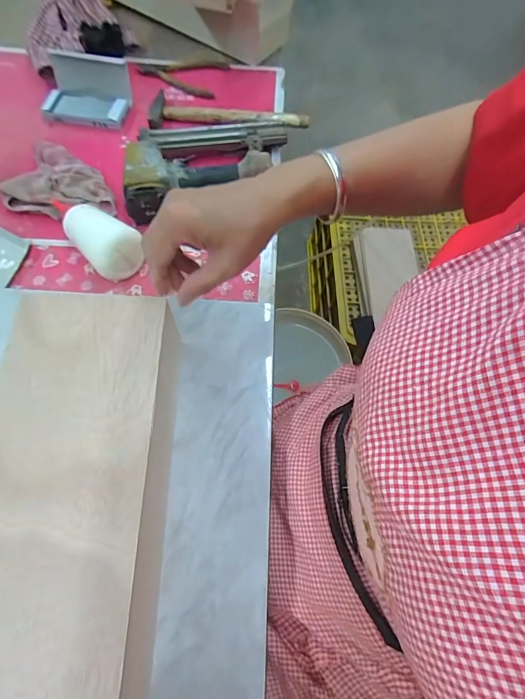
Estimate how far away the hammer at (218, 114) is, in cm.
57.5
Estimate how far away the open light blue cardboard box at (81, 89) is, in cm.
56.6
